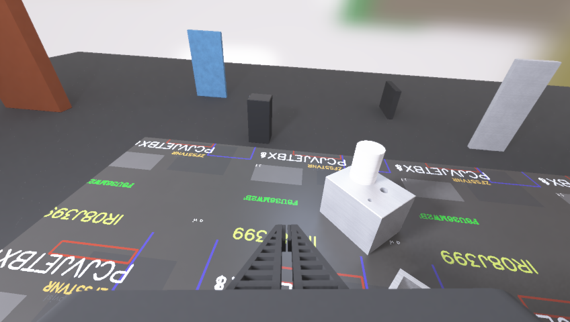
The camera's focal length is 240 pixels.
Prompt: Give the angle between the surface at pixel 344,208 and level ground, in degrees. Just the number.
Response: 90

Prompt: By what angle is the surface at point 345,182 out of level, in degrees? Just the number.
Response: 0

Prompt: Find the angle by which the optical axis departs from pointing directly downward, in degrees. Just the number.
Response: 56

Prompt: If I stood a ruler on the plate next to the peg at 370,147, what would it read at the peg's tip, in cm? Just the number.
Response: 3.7

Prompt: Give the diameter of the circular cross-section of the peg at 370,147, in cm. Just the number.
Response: 2.8

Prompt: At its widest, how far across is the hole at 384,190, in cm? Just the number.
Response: 0.9

